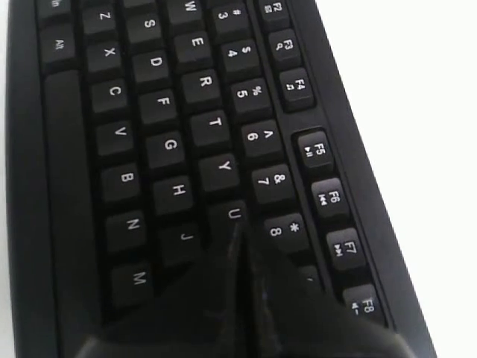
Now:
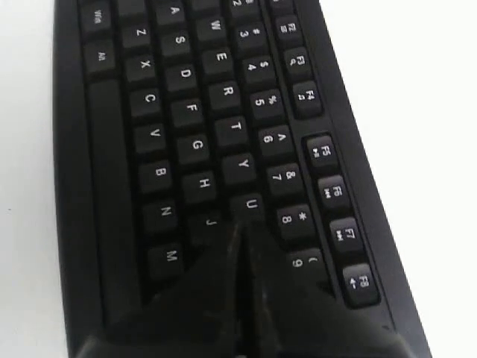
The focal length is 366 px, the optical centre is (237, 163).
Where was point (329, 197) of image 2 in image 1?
[324, 204]
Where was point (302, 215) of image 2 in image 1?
[293, 227]
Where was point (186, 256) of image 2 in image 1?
[156, 279]
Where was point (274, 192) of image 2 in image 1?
[260, 199]
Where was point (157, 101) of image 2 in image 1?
[123, 94]
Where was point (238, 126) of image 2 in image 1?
[218, 122]
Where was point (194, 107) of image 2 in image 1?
[167, 100]
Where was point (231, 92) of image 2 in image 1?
[209, 82]
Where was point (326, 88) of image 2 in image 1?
[319, 77]
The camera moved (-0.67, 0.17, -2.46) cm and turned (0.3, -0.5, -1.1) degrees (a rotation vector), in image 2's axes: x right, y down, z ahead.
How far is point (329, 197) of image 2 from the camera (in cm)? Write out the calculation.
Match in image 1: (324, 204)
Lens distortion: small
Without the rotation = (324, 204) rotated by (-0.3, 0.5, 1.1) degrees = (327, 208)
Parallax in y = 208 − 197 = 11 px
Pixels from centre = 208 − 163 = 45 px
Depth = (focal length × move down − pixels from centre × move ahead) ÷ parallax = (366 × 0.17 − 45 × (-2.46)) ÷ 11 = (62.22 − (-110.7)) ÷ 11 = 172.92 ÷ 11 = 15.7 cm
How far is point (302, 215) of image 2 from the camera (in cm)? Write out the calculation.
Match in image 1: (293, 227)
Lens distortion: small
Without the rotation = (293, 227) rotated by (-0.3, 0.5, 1.1) degrees = (295, 230)
Parallax in y = 230 − 215 = 15 px
Pixels from centre = 230 − 163 = 67 px
Depth = (focal length × move down − pixels from centre × move ahead) ÷ parallax = (366 × 0.17 − 67 × (-2.46)) ÷ 15 = (62.22 − (-164.82)) ÷ 15 = 227.04 ÷ 15 = 15.1 cm
